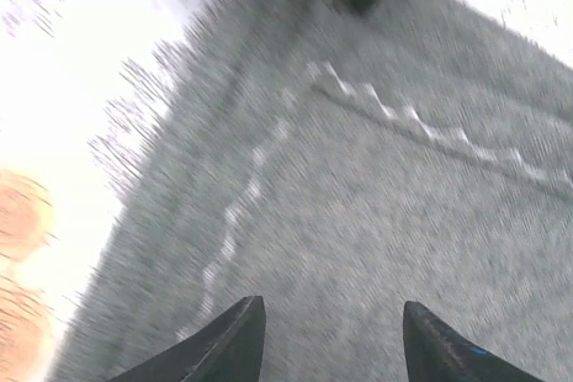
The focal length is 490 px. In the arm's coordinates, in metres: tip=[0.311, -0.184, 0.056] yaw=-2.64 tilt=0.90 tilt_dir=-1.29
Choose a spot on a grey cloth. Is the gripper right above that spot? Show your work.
Grey cloth: pixel (348, 168)
Where the gripper would land: (309, 298)
Gap right in the image ≈ 0.016 m
Gap up in the image ≈ 0.050 m
Image right, in the arm's axes = (cos(yaw), sin(yaw)) = (cos(-2.64), sin(-2.64)) = (-0.877, -0.481)
Image up, in the arm's axes = (-sin(yaw), cos(yaw)) = (0.481, -0.877)
Move = gap right * image right + gap up * image up = 0.016 * (-0.877, -0.481) + 0.050 * (0.481, -0.877) = (0.010, -0.052) m
Goal = tip + move = (0.311, -0.184) + (0.010, -0.052) = (0.321, -0.236) m
Distance to move = sqrt(0.010^2 + (-0.052)^2) = 0.053 m
Lined up (within 0.02 m)? 0.053 >= 0.02, so no
